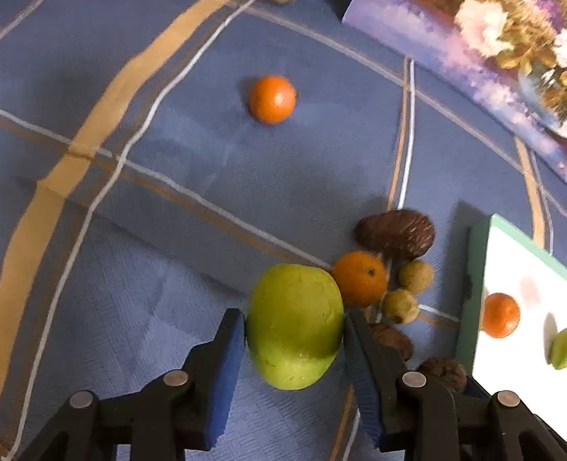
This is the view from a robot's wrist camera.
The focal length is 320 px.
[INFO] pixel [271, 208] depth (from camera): 8.3 inches
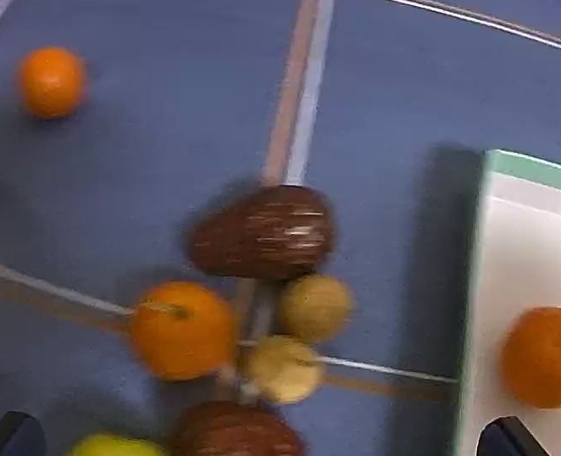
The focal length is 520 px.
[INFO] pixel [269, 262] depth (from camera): 7.4 inches
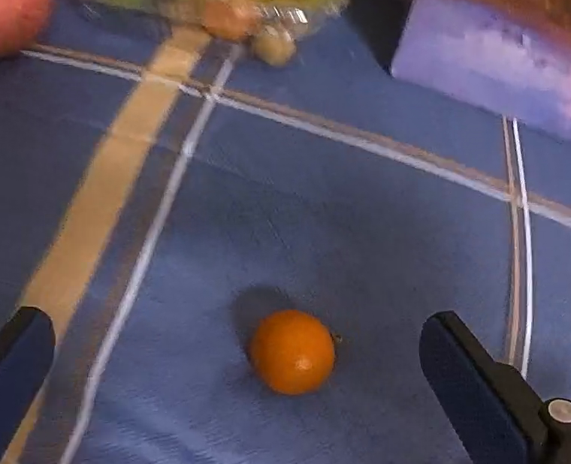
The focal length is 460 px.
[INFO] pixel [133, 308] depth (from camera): 7.7 inches
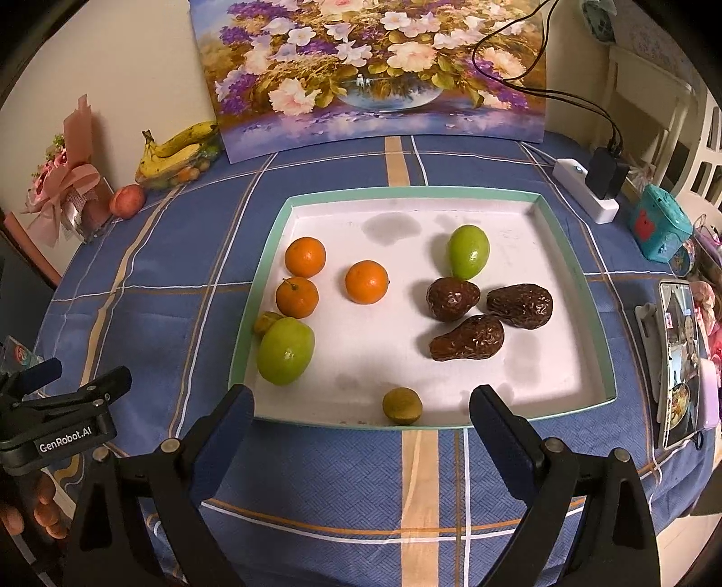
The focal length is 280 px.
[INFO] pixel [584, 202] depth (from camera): 10.4 inches
